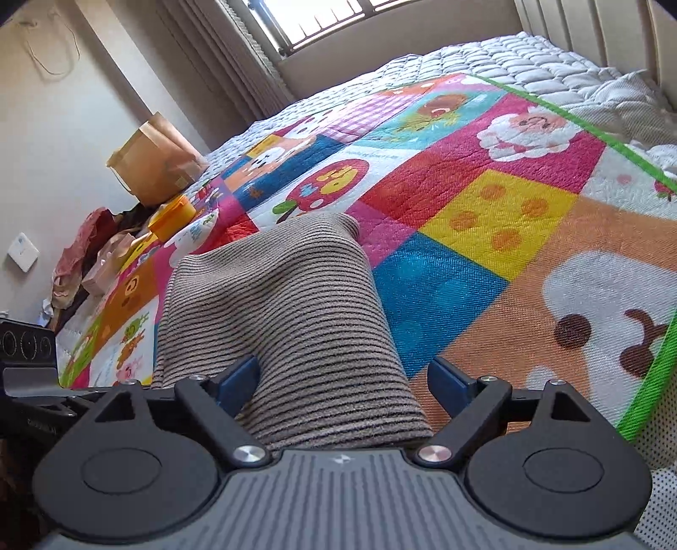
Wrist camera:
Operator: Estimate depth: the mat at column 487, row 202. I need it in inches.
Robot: about 8.9 in
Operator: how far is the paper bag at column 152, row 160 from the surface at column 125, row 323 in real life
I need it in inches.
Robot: about 33.3 in
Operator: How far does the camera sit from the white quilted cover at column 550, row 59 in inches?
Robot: about 15.9 in
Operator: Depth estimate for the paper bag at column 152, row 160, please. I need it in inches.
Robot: about 38.1 in
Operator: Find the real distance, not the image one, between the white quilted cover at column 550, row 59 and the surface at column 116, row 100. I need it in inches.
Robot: about 82.5 in
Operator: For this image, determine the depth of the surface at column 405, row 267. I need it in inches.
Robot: about 8.9 in
